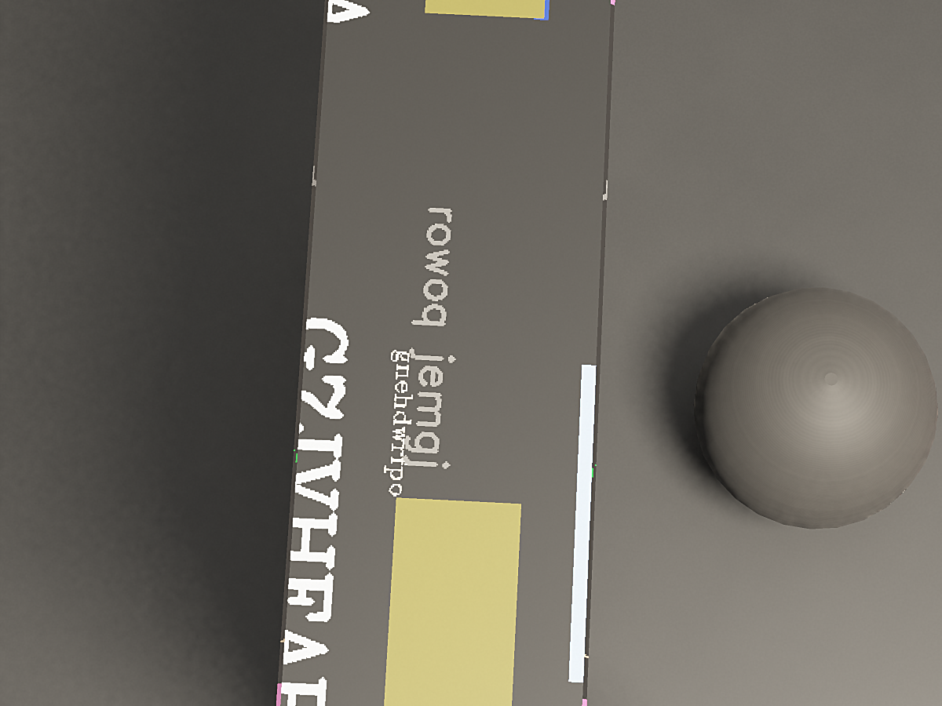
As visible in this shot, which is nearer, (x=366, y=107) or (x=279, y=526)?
(x=366, y=107)

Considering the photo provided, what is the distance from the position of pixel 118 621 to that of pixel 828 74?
0.867ft

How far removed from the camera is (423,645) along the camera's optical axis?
46.9 cm

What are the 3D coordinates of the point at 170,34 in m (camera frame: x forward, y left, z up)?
(0.798, 0.090, 0.095)

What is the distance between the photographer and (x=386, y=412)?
0.480 m

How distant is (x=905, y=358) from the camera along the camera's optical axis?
0.714 meters

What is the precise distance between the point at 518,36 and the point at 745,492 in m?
0.254

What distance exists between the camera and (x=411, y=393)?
48.1 cm

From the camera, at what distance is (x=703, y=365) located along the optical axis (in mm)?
733

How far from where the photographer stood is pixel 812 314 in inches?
28.13

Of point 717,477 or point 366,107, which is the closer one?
point 366,107

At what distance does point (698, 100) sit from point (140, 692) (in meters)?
0.238

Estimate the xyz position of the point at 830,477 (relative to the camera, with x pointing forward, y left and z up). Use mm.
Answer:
(707, -95, -33)

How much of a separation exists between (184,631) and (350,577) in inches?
11.42

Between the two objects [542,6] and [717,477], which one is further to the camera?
[717,477]

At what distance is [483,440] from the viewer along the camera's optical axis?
0.478 metres

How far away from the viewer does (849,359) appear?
70.5 cm

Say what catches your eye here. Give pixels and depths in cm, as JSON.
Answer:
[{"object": "ball", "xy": [816, 408], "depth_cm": 70.2}]
